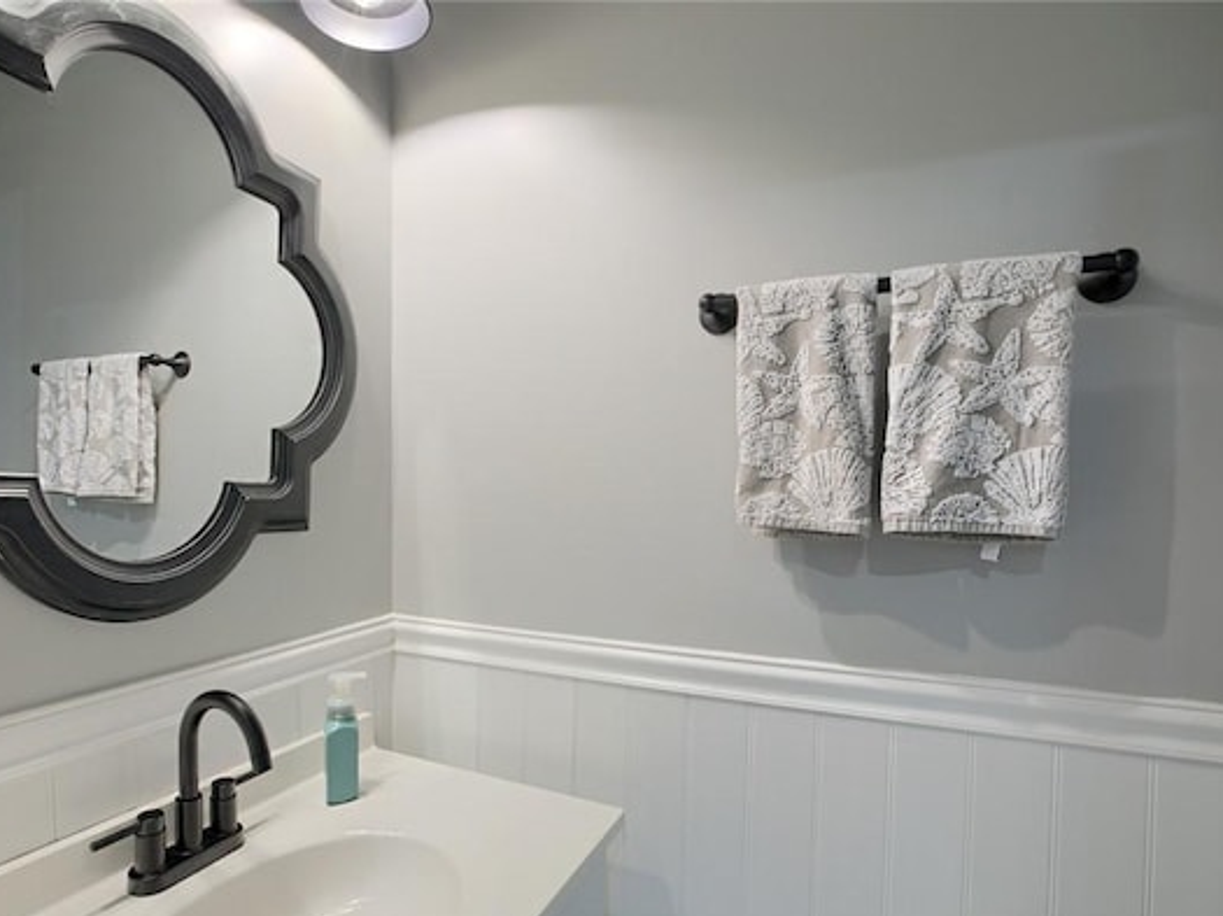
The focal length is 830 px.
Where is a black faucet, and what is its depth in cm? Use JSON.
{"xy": [189, 805], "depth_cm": 92.2}
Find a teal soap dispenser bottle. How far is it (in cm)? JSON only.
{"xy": [341, 740], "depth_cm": 107.8}
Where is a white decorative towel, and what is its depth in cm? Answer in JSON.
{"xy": [979, 397], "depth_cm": 93.0}
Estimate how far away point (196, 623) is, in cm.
103.2
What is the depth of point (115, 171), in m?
0.974
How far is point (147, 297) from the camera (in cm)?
100.4
